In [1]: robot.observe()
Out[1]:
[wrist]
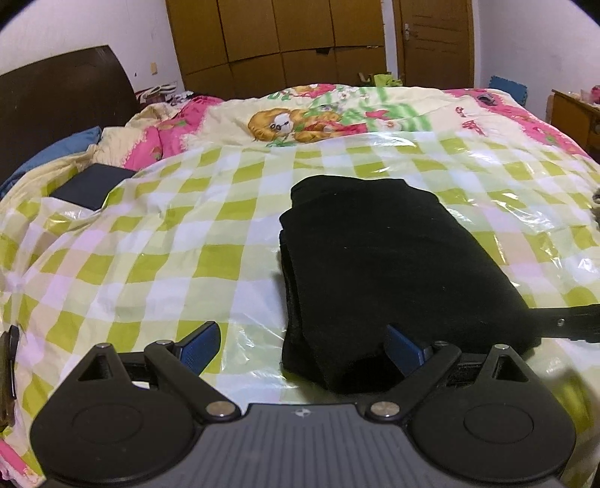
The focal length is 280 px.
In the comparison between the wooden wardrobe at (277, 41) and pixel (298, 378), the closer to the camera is pixel (298, 378).
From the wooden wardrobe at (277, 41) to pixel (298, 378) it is 90.4 inches.
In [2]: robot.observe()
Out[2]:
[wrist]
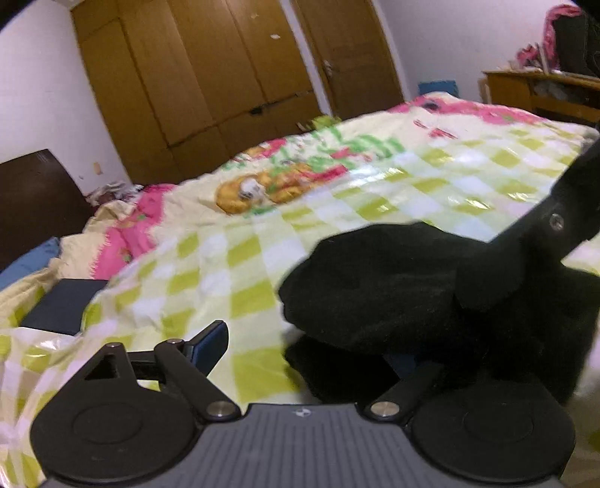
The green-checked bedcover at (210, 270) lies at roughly 16.2 inches from the camera.
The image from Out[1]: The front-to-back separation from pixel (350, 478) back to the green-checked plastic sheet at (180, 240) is 12.6 inches.
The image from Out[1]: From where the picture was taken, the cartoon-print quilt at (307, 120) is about 26.6 inches away.
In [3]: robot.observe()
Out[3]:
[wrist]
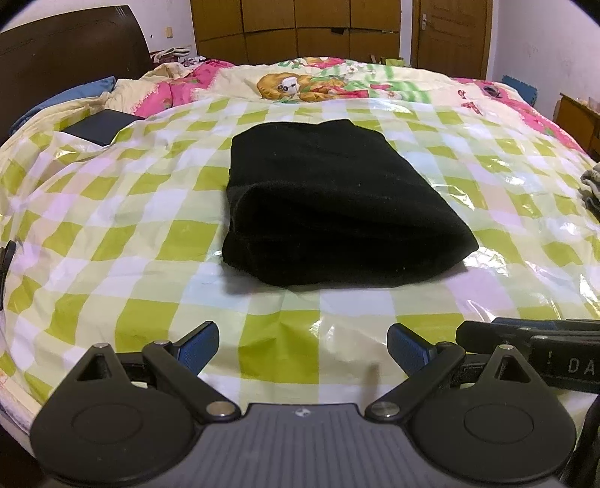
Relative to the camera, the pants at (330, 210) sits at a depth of 7.6 inches.
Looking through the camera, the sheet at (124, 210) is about 12.3 inches away.
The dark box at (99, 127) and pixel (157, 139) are 10.2 inches apart.
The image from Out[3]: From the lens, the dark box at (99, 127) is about 20.0 inches away.
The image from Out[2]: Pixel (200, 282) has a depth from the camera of 15.6 inches.
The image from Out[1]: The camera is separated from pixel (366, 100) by 33.8 inches.
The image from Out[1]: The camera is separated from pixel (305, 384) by 8.3 inches.
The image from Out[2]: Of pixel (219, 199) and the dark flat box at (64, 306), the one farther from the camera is pixel (219, 199).
